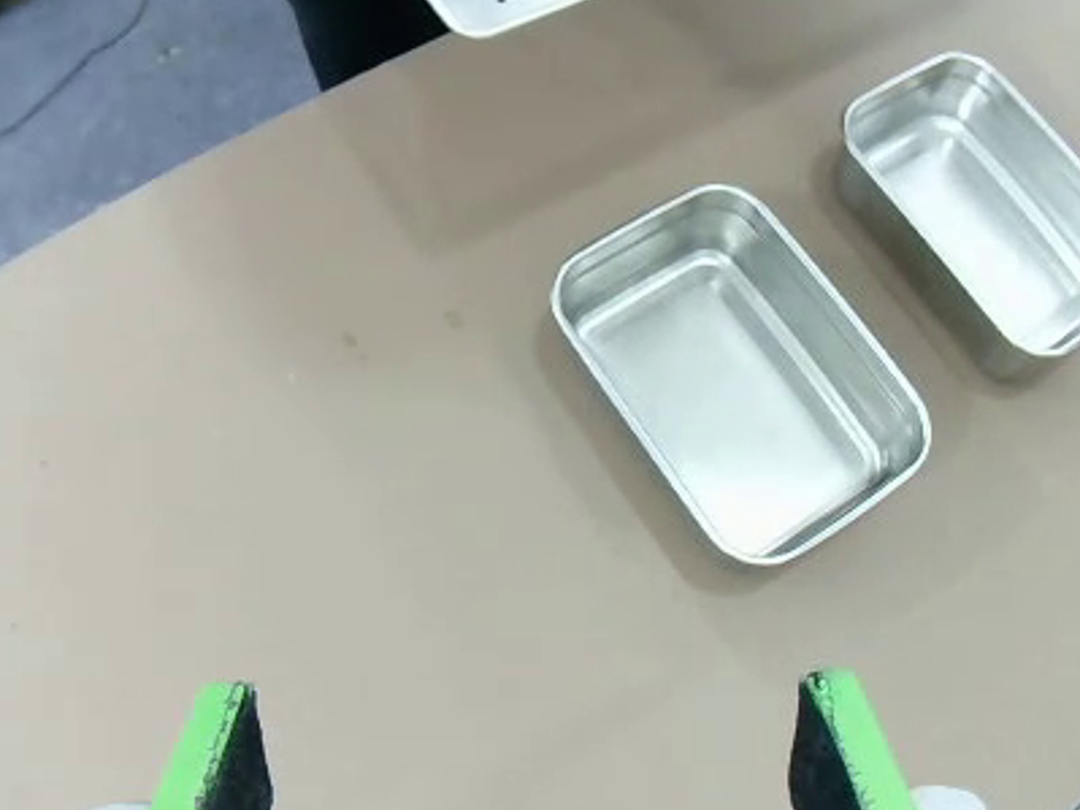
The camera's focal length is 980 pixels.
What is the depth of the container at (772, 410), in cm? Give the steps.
Actual span ≈ 12.8 cm
Opposite edges: (640, 440), (841, 297)
Span in pixels = sqrt((841 - 640)^2 + (440 - 297)^2) = 247 px
Distance from the camera = focal length * actual span / span in pixels = 980 * 12.8 / 247 = 50.8 cm
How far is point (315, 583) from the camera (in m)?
0.493
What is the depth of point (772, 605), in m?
0.476
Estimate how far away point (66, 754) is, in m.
0.469
